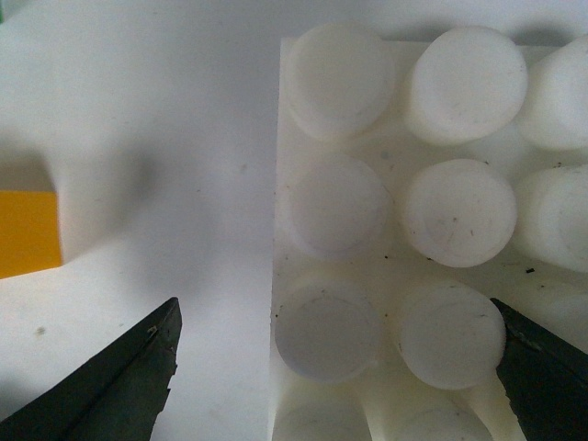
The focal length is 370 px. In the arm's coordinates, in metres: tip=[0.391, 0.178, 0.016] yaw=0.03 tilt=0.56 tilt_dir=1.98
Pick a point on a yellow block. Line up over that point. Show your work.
Yellow block: pixel (29, 222)
Where the gripper would land: (323, 307)
Error right in the image ~ -0.109 m
Error up in the image ~ 0.021 m
Image right, in the arm's axes = (cos(yaw), sin(yaw)) = (cos(0.03), sin(0.03)) = (1.000, 0.030)
Image up, in the arm's axes = (-sin(yaw), cos(yaw)) = (-0.030, 1.000)
Move = error right * image right + error up * image up = -0.109 * (1.000, 0.030) + 0.021 * (-0.030, 1.000) = (-0.110, 0.018) m
Goal = tip + move = (0.391, 0.178) + (-0.110, 0.018) = (0.281, 0.196) m
Distance to move = sqrt((-0.110)**2 + 0.018**2) = 0.111 m
Lined up before moving (within 0.02 m)? 0.111 >= 0.02, so no
